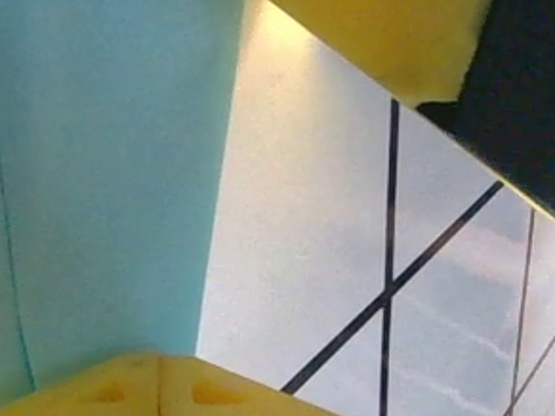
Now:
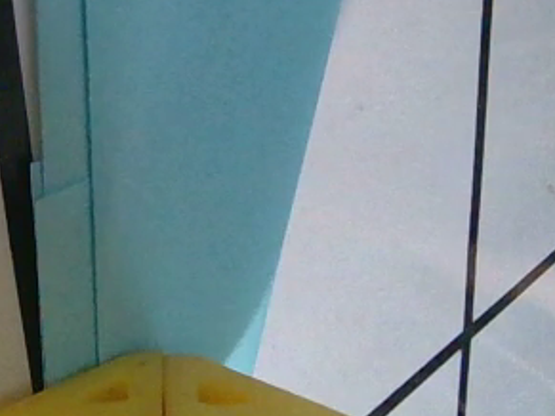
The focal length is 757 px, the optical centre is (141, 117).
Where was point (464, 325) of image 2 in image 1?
[385, 283]
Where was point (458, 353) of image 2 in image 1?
[380, 311]
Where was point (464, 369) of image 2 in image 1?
[386, 325]
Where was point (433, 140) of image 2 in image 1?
[350, 105]
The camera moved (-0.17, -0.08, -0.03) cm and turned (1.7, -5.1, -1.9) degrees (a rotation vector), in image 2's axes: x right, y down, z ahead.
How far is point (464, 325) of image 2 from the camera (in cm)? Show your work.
Match in image 1: (385, 283)
Lens distortion: small
Without the rotation = (385, 283) rotated by (-1.7, 5.1, 1.9) degrees = (458, 322)
Parallax in x = 458 - 464 = -6 px, too small to triangulate
Depth by eye: about 15.7 cm
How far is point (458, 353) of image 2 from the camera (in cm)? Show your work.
Match in image 1: (380, 311)
Lens distortion: small
Without the rotation = (380, 311) rotated by (-1.7, 5.1, 1.9) degrees = (452, 351)
Parallax in x = 452 - 458 = -6 px, too small to triangulate
Depth by eye: about 15.8 cm
